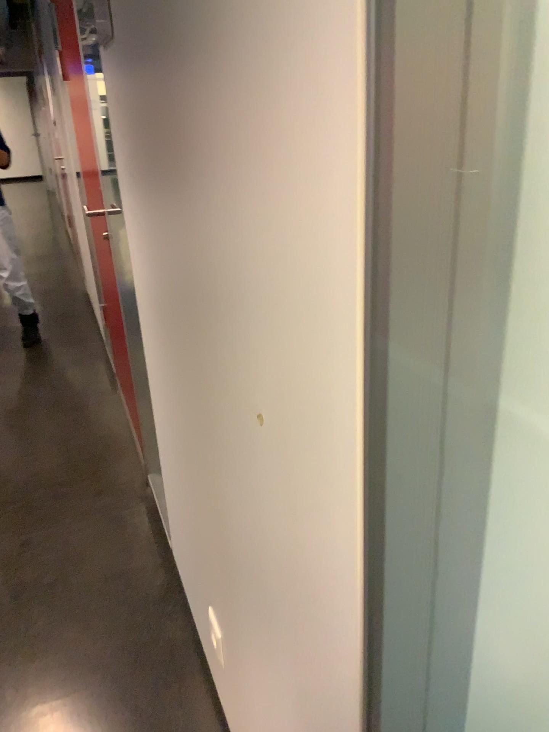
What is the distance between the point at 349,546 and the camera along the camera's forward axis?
0.46 meters

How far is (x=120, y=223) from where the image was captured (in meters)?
2.13

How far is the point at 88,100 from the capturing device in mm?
1842

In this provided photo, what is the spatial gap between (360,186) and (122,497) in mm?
2190

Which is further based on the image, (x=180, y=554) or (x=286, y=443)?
(x=180, y=554)

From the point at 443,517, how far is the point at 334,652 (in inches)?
8.0

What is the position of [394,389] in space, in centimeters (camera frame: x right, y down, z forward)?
(8, 2, 39)

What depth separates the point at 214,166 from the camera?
0.64 meters

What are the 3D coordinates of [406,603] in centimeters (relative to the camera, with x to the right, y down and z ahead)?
(9, 18, 44)

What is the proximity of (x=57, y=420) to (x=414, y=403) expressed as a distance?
282cm

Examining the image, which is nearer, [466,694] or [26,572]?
[466,694]

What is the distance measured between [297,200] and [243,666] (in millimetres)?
875

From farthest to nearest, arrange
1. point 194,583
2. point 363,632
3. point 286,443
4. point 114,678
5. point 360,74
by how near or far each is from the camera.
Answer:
point 114,678
point 194,583
point 286,443
point 363,632
point 360,74

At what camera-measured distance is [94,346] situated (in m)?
3.89

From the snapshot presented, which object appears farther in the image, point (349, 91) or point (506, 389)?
point (506, 389)

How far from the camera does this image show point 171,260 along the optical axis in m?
0.98

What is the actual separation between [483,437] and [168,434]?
1.02 metres

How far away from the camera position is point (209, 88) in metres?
0.61

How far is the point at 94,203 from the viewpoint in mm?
2000

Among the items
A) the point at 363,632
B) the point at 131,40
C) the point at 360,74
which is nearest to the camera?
the point at 360,74

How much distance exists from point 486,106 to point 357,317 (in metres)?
0.14

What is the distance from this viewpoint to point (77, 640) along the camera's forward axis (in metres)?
1.72

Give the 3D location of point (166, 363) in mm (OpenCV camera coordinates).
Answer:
(-220, 11, 1254)
